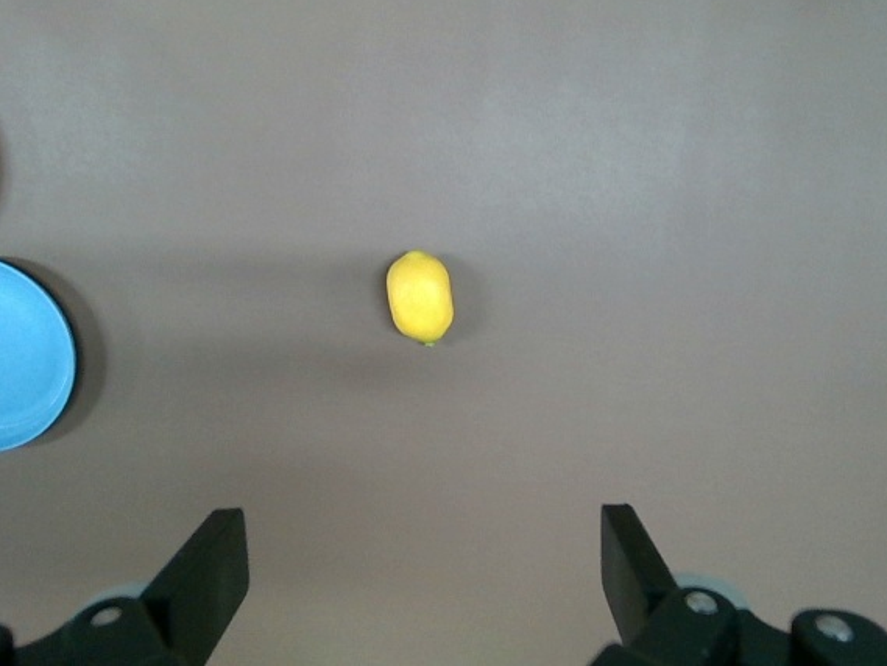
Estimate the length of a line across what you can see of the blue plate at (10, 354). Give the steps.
True span ~ 17.7 cm
Edge pixels: (21, 270), (21, 446)
Apparent span = 446 - 270 = 176 px
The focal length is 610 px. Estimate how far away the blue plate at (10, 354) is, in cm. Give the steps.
Depth = focal length * true span / apparent span = 610 * 17.7 / 176 = 61.3 cm
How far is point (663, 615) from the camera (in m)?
0.10
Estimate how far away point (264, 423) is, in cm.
61.4
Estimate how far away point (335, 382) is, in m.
0.61
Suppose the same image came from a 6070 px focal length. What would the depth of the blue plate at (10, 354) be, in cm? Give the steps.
Depth = focal length * true span / apparent span = 6070 * 17.7 / 176 = 610.4 cm
